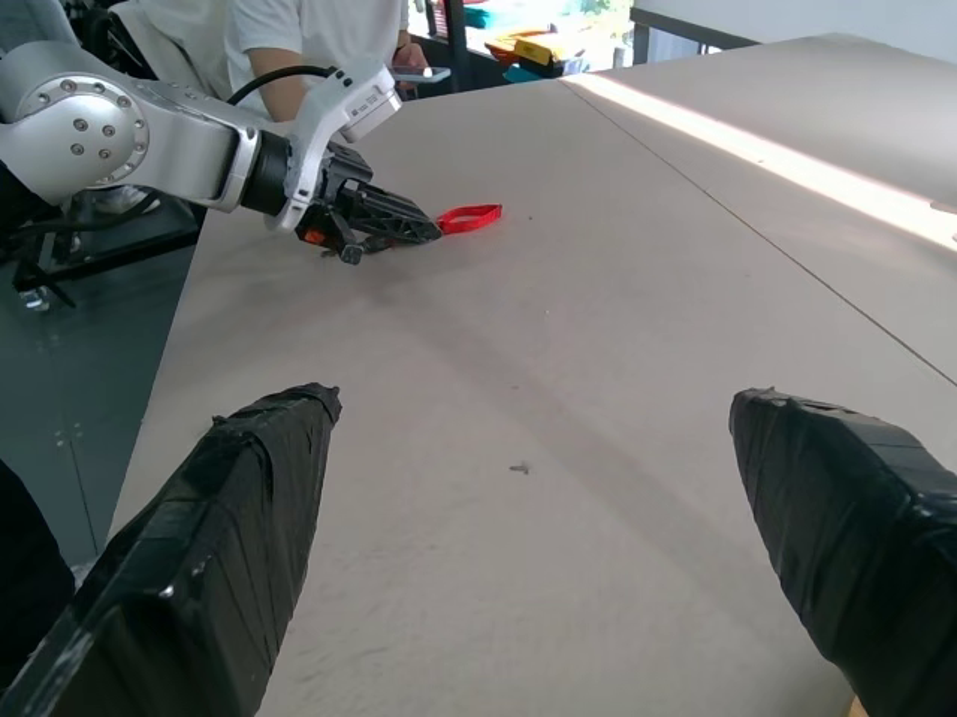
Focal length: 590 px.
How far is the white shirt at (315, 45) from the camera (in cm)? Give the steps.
True size ≈ 29.8 cm
Edge pixels: (226, 45), (395, 45)
Size in the image = 395 − 226 = 169 px
Distance = focal length × true size / size in the image = 590 × 29.8 / 169 = 104.0 cm
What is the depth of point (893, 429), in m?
0.072
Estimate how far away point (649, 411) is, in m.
0.274
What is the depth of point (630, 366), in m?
0.301
